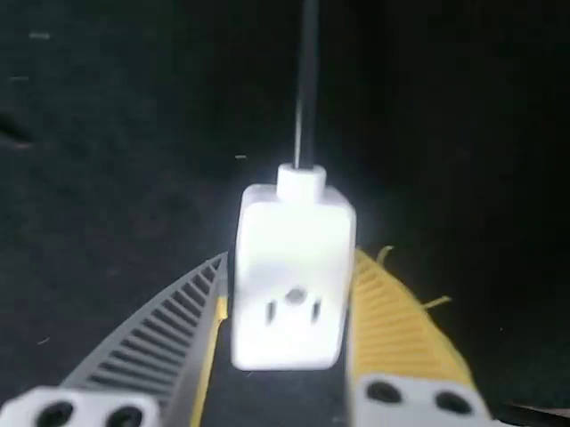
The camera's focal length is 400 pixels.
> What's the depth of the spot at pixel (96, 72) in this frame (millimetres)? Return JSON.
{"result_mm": 128}
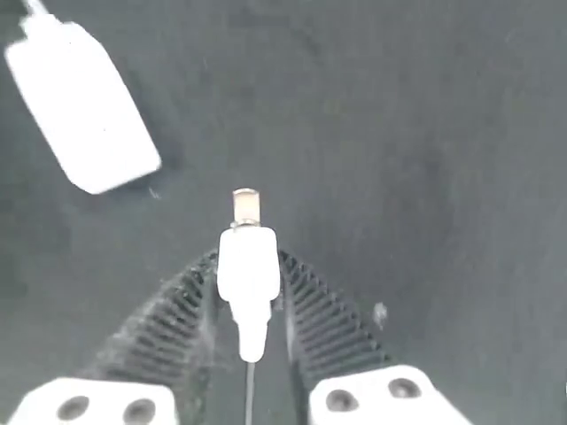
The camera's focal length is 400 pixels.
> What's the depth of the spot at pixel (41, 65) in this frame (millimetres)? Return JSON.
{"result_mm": 137}
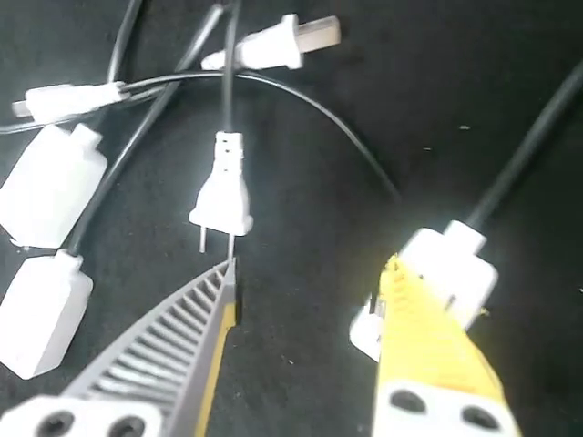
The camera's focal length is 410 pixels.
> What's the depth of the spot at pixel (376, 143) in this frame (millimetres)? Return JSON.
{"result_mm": 159}
